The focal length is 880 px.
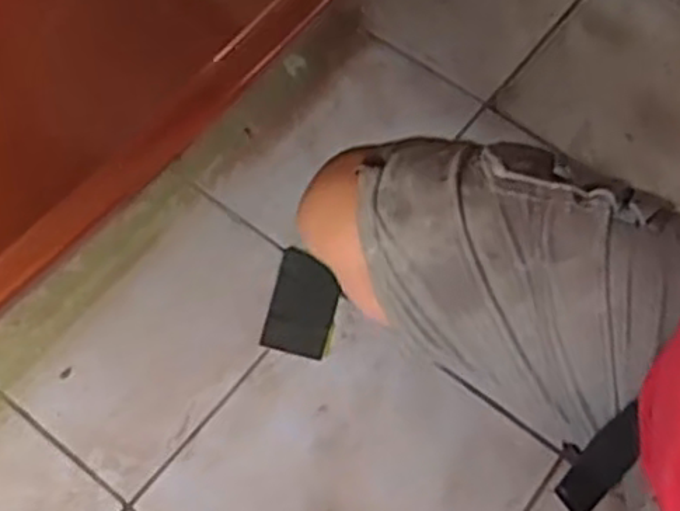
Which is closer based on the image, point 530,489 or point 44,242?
point 44,242

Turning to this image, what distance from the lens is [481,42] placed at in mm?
1102

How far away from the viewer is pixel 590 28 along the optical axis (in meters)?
1.106

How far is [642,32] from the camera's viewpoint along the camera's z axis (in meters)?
1.107

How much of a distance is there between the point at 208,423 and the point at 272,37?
414mm

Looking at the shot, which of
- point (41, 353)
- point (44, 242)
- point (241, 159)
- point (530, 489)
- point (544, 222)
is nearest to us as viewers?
point (44, 242)

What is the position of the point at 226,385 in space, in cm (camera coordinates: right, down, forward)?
(-11.6, 13.2, 89.6)

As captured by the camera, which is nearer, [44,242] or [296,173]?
[44,242]

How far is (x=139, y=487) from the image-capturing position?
0.849 m

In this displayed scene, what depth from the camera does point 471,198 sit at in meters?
0.646

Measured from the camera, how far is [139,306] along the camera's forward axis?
95.2 cm

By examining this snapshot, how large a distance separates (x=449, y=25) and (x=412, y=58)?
0.244ft

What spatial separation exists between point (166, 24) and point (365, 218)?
1.284 feet

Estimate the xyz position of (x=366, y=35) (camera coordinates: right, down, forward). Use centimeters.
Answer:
(3.4, -27.8, 110.9)

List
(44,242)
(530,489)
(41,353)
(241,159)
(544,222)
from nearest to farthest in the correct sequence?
(44,242)
(544,222)
(530,489)
(41,353)
(241,159)

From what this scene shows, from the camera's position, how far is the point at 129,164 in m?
0.588

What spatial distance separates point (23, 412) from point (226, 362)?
0.206 metres

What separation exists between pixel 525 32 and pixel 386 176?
1.721 ft

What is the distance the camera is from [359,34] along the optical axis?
1108 millimetres

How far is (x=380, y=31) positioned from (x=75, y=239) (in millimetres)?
642

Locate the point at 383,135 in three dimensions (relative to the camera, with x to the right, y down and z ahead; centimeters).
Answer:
(5.1, -14.1, 102.7)

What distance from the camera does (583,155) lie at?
39.43 inches

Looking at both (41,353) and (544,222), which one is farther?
(41,353)
